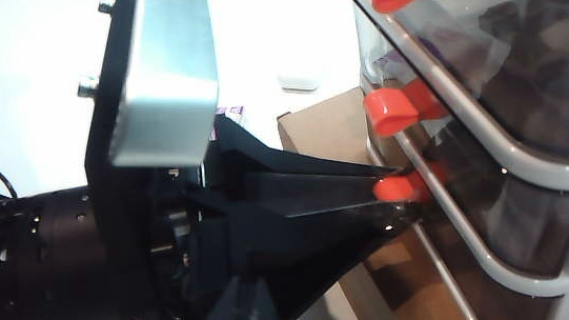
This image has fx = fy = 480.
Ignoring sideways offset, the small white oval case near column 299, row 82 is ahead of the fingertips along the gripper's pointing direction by 34.0 cm.
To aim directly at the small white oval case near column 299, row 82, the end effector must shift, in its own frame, down.
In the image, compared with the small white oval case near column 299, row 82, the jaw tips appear lower.
